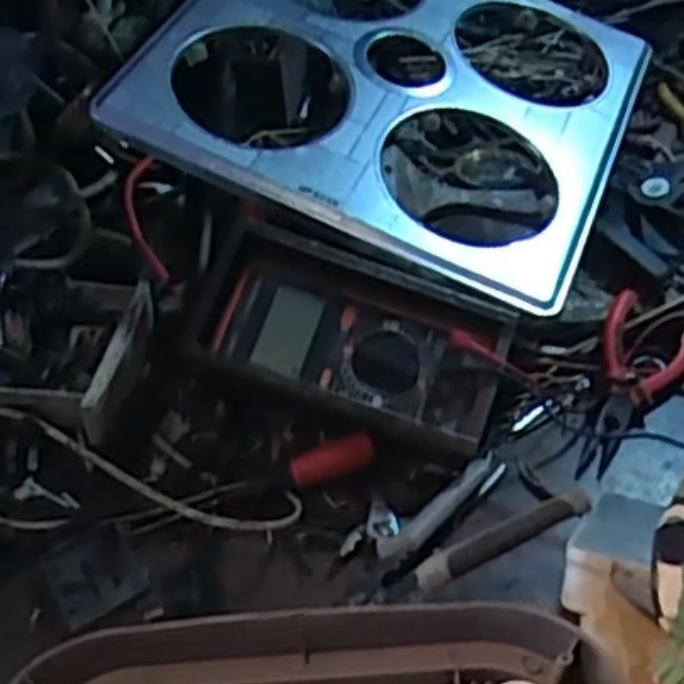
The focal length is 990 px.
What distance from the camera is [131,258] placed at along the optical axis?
2.470 ft

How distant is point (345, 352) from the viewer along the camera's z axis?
653 millimetres

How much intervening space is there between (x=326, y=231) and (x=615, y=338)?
21.5 cm

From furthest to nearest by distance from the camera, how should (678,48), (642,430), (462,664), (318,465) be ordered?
1. (678,48)
2. (642,430)
3. (318,465)
4. (462,664)

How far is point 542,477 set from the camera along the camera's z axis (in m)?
0.665

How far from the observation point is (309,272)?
26.12 inches

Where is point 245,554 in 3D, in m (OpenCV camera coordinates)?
(-0.061, 0.132, 0.624)

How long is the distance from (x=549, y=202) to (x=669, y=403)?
0.168 meters

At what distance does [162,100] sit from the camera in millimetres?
711

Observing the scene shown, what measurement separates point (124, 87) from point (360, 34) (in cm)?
20.1

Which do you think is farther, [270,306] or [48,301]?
[48,301]

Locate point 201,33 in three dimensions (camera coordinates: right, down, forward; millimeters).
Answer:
(-111, -244, 770)

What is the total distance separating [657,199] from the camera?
793mm

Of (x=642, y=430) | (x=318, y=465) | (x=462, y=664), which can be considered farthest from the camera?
(x=642, y=430)

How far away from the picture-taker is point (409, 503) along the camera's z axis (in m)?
0.652

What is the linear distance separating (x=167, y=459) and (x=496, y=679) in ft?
1.010

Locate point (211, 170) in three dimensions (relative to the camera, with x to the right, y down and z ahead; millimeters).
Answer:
(-92, -120, 687)

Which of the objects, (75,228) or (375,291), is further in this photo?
(75,228)

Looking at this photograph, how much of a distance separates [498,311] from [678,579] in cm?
32.4

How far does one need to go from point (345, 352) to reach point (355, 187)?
121 mm

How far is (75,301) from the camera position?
736 mm

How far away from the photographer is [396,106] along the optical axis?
743mm
